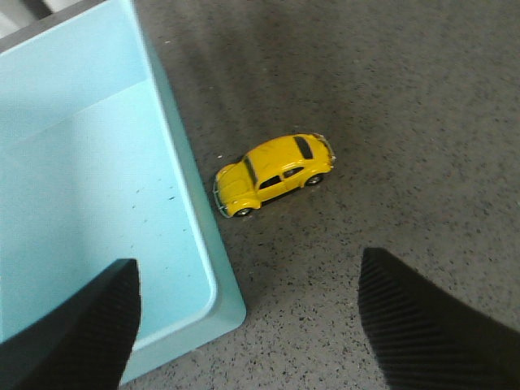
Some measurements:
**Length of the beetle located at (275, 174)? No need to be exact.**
~115 mm.

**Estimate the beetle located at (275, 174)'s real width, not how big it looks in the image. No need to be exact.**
~47 mm.

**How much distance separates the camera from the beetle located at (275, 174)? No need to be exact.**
~330 mm.

